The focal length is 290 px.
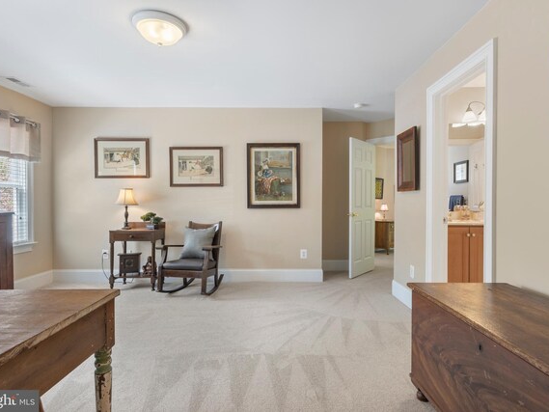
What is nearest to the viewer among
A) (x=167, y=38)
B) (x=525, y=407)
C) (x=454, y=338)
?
(x=525, y=407)

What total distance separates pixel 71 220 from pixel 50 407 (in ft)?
9.94

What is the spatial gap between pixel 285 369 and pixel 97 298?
1.30 meters

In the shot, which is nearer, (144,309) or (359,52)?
(359,52)

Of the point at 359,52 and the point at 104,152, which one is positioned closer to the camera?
the point at 359,52

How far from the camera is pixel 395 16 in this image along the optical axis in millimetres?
1990

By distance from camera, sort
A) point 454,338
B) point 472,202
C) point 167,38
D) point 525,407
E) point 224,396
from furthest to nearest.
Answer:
point 472,202 → point 167,38 → point 224,396 → point 454,338 → point 525,407

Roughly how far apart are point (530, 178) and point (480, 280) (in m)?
1.79

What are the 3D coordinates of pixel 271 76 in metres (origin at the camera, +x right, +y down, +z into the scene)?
(-0.02, -1.34, 2.98)

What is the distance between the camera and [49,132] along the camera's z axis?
3.95 metres

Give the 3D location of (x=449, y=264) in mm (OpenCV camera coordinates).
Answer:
(1801, 605, 2926)

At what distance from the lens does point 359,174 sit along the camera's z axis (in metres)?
4.16

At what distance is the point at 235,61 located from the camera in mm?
2665

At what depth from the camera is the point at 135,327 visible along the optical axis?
2.55 m

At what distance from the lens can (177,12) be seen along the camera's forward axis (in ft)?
6.50

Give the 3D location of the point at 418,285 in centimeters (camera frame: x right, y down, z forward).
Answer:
(80, 44, 157)

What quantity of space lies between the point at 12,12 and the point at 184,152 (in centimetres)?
215

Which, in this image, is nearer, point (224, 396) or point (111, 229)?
point (224, 396)

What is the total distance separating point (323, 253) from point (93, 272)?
3.35m

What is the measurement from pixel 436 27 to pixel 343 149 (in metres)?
2.60

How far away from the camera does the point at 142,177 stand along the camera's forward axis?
4004mm

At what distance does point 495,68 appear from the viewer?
1.77 m

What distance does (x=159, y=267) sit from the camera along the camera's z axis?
3356 millimetres
